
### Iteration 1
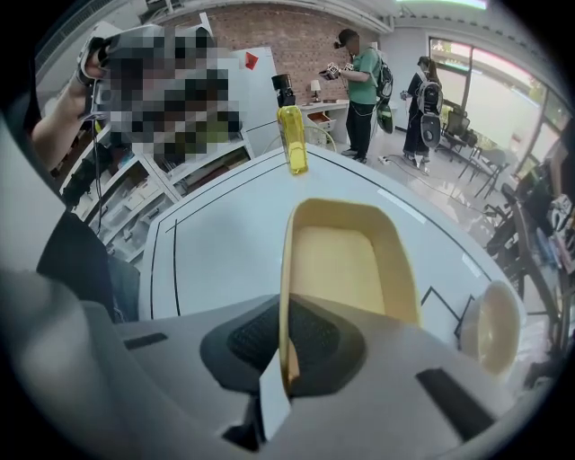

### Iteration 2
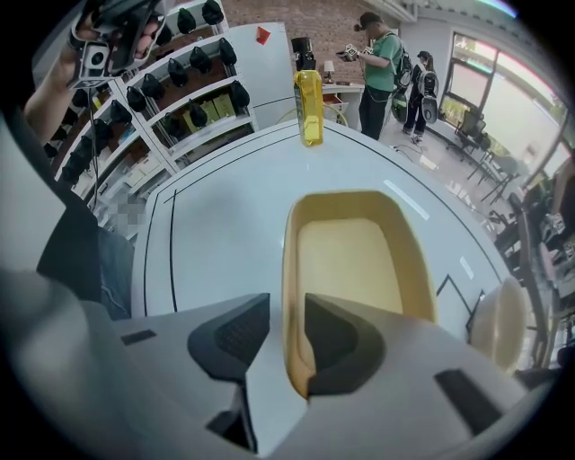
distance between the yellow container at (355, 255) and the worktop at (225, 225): 18 cm.
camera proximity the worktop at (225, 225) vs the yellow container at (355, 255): The yellow container.
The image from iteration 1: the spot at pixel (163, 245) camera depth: 26 cm.
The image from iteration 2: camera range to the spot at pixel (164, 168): 112 cm.
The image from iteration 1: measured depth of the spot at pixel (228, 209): 28 cm.
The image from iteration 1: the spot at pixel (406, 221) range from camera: 18 cm.
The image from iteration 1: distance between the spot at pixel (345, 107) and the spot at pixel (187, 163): 235 cm.
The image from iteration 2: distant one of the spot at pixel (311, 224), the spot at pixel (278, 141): The spot at pixel (278, 141).
